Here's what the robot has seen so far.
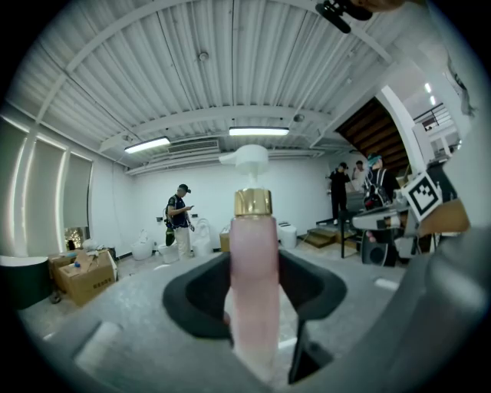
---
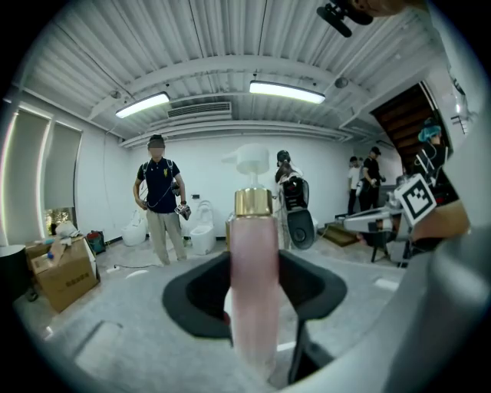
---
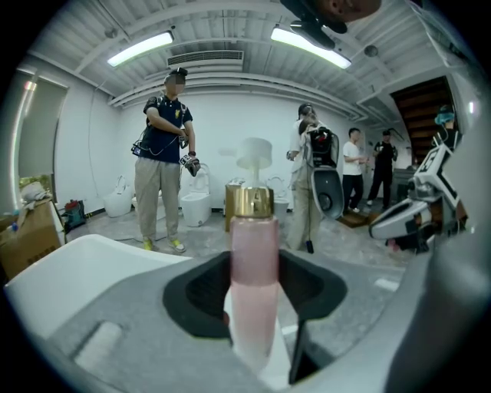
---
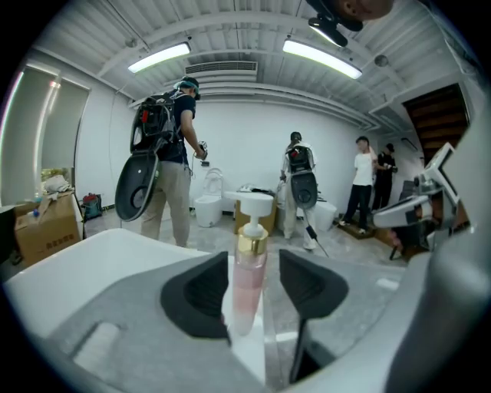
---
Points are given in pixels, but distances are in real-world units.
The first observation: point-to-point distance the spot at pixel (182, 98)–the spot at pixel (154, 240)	3.19 metres
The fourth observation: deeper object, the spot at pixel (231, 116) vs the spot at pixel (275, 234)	the spot at pixel (231, 116)
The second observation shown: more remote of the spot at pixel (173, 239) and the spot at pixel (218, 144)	the spot at pixel (218, 144)
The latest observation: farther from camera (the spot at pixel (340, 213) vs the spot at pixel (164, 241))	the spot at pixel (340, 213)
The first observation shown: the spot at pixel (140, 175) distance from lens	2.57 metres
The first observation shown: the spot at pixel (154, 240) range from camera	2.45 metres
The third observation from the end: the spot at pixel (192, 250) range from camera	1.67 metres
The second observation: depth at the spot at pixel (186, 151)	2.13 metres
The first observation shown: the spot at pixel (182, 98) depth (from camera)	1.21 metres
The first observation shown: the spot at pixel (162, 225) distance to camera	2.53 metres
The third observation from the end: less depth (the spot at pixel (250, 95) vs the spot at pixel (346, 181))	the spot at pixel (250, 95)
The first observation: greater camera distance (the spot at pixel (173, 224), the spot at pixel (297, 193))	the spot at pixel (297, 193)
